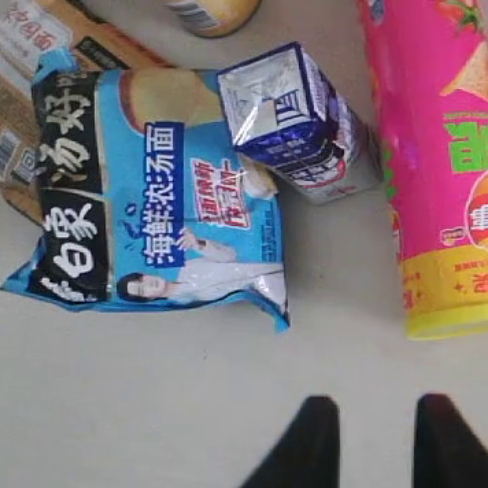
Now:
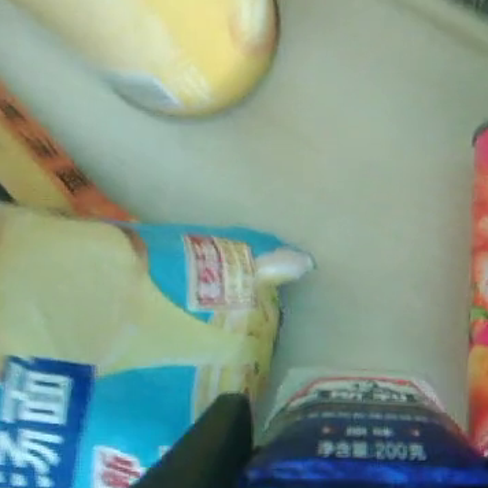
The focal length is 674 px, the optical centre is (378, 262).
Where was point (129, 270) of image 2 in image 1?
[193, 81]
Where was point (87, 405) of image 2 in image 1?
[183, 140]
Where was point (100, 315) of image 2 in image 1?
[183, 101]
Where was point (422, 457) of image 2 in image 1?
on the gripper
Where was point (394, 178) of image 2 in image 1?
[335, 28]
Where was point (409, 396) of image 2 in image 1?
moved
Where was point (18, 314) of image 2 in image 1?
[147, 104]
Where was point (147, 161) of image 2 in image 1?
[210, 61]
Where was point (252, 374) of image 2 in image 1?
hidden
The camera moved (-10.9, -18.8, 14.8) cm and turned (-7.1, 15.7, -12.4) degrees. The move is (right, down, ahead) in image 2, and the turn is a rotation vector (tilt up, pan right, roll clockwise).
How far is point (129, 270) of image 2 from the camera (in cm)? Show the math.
In image 1: (193, 81)
Lens distortion: small
Corrected for the turn = (193, 81) rotated by (7.1, -15.7, 12.4) degrees = (22, -105)
Disparity in y = -105 - 270 = -375 px
Pixels from centre = -105 - 262 = -367 px
Depth = (focal length · move down - pixels from centre · move ahead) / disparity = (674 · (-18.8) - (-367) · 14.8) / (-375) = (-12671.2 - (-5431.6)) / (-375) = -7239.6 / (-375) = 19.3 cm
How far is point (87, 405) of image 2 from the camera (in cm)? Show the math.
In image 1: (183, 140)
Lens distortion: small
Corrected for the turn = (183, 140) rotated by (7.1, -15.7, 12.4) degrees = (-3, -38)
Disparity in y = -38 - 405 = -443 px
Pixels from centre = -38 - 262 = -300 px
Depth = (focal length · move down - pixels from centre · move ahead) / disparity = (674 · (-18.8) - (-300) · 14.8) / (-443) = (-12671.2 - (-4440)) / (-443) = -8231.2 / (-443) = 18.6 cm
